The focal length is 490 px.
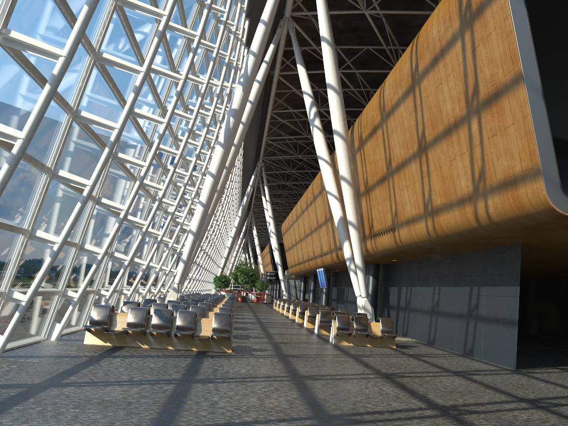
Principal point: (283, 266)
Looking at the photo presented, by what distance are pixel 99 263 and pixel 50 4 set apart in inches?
222

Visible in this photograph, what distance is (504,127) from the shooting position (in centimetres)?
886

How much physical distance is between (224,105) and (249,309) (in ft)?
59.0

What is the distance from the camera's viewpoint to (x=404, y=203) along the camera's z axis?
47.3 feet

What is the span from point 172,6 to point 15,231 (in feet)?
15.8

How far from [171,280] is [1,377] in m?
17.8

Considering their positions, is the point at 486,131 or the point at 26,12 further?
the point at 486,131

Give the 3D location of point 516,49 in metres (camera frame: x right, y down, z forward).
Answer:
(3.87, -3.61, 8.16)

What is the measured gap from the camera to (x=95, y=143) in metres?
10.2

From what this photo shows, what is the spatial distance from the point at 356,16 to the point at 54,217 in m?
24.3

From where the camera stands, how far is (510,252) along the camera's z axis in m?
12.3

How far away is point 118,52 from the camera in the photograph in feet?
32.2

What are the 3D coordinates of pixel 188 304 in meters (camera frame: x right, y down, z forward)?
(-3.34, 1.33, 17.08)

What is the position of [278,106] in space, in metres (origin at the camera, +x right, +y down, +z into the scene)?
(-0.49, -13.38, 40.93)

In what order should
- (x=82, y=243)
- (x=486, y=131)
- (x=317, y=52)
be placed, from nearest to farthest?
(x=486, y=131), (x=82, y=243), (x=317, y=52)

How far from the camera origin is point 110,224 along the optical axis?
13147 millimetres

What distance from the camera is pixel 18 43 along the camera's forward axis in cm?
593

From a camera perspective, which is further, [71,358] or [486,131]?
[486,131]

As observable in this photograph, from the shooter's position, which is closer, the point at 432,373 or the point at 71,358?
the point at 71,358

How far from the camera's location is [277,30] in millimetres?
23206

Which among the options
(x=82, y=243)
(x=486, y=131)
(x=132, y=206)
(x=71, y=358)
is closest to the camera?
(x=71, y=358)

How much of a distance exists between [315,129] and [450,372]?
1439 cm

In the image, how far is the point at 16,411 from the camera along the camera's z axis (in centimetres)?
520
